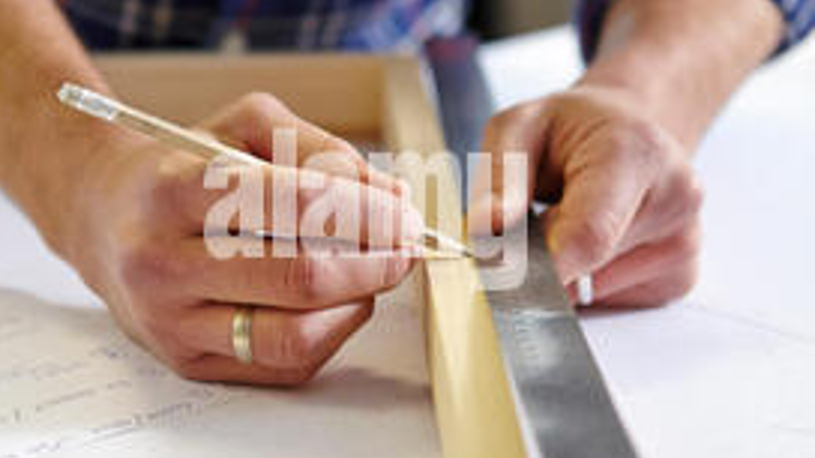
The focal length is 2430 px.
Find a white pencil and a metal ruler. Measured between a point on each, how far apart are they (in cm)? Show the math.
White pencil: pixel (196, 142), depth ≈ 79.0 cm
Metal ruler: pixel (546, 342), depth ≈ 76.5 cm
Gap in the image plane ≈ 12.9 cm
Depth gap = 79.0 - 76.5 = 2.5 cm
Total distance = √(gap in the image plane² + depth gap²) = √(12.9² + 2.5²) = 13.1 cm
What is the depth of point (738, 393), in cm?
80.3
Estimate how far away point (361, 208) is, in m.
0.772
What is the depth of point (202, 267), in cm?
77.8
